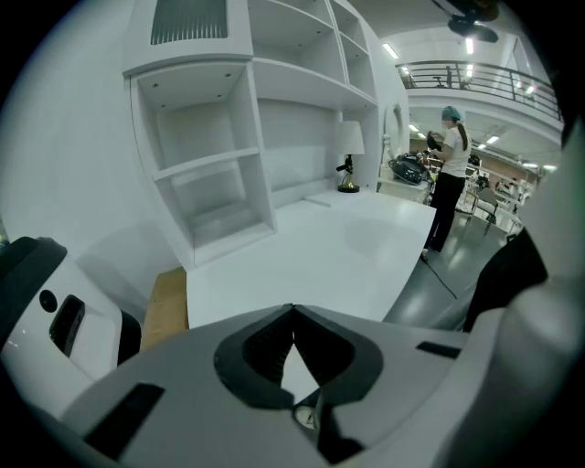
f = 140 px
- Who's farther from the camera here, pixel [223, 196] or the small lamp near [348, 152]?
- The small lamp near [348, 152].
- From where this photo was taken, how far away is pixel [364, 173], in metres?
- 0.852 metres.
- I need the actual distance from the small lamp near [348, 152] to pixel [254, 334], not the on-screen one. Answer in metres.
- 0.893 metres.
